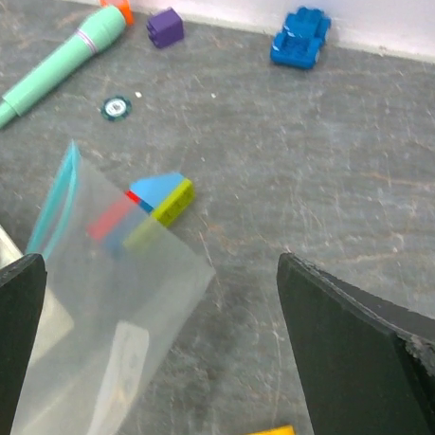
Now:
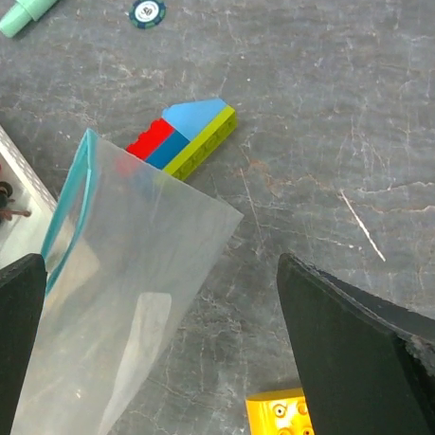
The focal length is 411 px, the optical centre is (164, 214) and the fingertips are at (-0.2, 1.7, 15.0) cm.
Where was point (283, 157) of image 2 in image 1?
[236, 221]
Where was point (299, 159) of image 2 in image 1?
[250, 222]
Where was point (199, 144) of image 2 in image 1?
[162, 211]
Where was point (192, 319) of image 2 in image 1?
[162, 371]
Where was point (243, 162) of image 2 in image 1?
[201, 227]
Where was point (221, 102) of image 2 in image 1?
[180, 176]
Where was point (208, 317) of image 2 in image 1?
[177, 368]
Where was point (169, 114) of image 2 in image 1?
[136, 187]
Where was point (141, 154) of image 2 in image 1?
[112, 221]
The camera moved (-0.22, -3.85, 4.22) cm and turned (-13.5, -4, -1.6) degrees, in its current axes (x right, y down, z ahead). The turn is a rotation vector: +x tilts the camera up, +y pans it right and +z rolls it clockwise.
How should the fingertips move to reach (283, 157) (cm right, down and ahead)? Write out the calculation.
In image 1: (236, 221)
Lens distortion: small
With the camera's turn undone = (236, 221) rotated by (13.5, 4, 1.6) degrees = (269, 125)
Disparity in y = 125 − 157 = -32 px
Pixels from centre = 125 − 214 = -89 px
Depth = (focal length × move down − pixels from centre × move ahead) ÷ disparity = (411 × (-3.85) − (-89) × 4.22) ÷ (-32) = (-1582.35 − (-375.58)) ÷ (-32) = -1206.77 ÷ (-32) = 37.7 cm
Right of the camera = (x − centre x) × depth ÷ focal length = (283 − 164) × 37.7 ÷ 411 = 10.9 cm
Down from the camera = (y − centre y) × depth ÷ focal length = (157 − 214) × 37.7 ÷ 411 = -5.2 cm
From the fingertips = (right, down, depth) − fingertips = (10.9, -5.2, 37.7) − (-0.2, 1.7, 15.0) = (11.1, -6.9, 22.7) cm
Between the fingers? no
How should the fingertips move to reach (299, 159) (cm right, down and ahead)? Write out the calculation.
In image 1: (250, 222)
Lens distortion: small
With the camera's turn undone = (250, 222) rotated by (13.5, 4, 1.6) degrees = (284, 126)
Disparity in y = 126 − 159 = -33 px
Pixels from centre = 126 − 214 = -88 px
Depth = (focal length × move down − pixels from centre × move ahead) ÷ disparity = (411 × (-3.85) − (-88) × 4.22) ÷ (-33) = (-1582.35 − (-371.36)) ÷ (-33) = -1210.99 ÷ (-33) = 36.7 cm
Right of the camera = (x − centre x) × depth ÷ focal length = (299 − 164) × 36.7 ÷ 411 = 12.1 cm
Down from the camera = (y − centre y) × depth ÷ focal length = (159 − 214) × 36.7 ÷ 411 = -4.9 cm
From the fingertips = (right, down, depth) − fingertips = (12.1, -4.9, 36.7) − (-0.2, 1.7, 15.0) = (12.3, -6.6, 21.7) cm
Between the fingers? no
